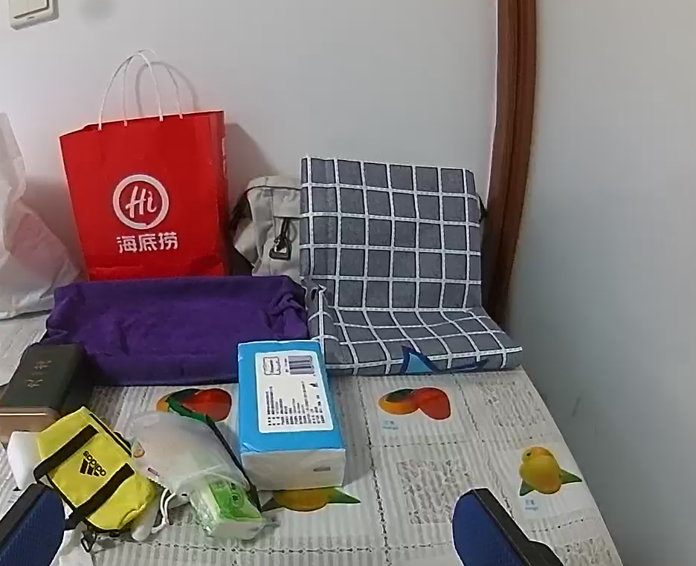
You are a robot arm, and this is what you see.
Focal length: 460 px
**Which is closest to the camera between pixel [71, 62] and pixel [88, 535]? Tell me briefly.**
I'd say pixel [88, 535].

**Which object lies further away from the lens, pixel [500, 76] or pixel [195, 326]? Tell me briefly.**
Probably pixel [500, 76].

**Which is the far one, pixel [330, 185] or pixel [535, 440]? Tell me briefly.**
Pixel [330, 185] lies farther out.

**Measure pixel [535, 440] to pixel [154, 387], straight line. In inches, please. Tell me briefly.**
Just about 17.3 inches.

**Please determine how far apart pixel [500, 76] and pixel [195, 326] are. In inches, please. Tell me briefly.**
They're about 26.4 inches apart.

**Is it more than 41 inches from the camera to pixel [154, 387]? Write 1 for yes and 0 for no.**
0

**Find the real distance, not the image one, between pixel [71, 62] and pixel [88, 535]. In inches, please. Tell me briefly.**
About 27.8 inches apart.

